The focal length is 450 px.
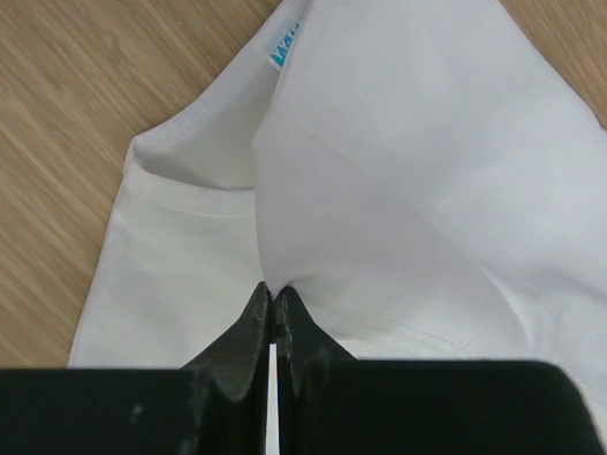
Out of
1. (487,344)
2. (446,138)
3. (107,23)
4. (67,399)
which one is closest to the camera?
(67,399)

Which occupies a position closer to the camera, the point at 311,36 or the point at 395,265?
the point at 311,36

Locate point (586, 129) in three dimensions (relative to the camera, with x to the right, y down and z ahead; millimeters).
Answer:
(155, -54, 254)

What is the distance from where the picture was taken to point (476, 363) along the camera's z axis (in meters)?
0.035

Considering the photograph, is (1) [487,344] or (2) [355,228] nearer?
(2) [355,228]

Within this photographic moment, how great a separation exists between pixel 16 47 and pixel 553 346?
33.5 cm

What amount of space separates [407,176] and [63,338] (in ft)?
0.680

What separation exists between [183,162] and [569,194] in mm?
214

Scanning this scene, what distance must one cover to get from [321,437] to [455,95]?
0.777 ft

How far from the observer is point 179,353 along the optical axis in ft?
0.818

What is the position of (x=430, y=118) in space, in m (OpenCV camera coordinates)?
(0.066, -0.057, 0.240)

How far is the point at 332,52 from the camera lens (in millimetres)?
229

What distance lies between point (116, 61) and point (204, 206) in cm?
8.2

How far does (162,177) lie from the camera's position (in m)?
0.232

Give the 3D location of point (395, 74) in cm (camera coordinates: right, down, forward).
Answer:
(4.7, -7.8, 23.4)

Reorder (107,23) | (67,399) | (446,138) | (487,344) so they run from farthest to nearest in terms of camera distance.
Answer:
(487,344)
(446,138)
(107,23)
(67,399)

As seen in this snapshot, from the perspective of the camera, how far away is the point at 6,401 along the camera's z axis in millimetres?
31

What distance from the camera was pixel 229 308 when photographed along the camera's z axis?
248 millimetres

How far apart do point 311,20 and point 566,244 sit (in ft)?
0.620

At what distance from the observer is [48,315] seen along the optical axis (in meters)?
0.238

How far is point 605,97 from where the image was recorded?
0.253 m

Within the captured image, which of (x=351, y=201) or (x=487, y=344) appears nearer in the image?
(x=351, y=201)

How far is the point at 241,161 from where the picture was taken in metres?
0.235
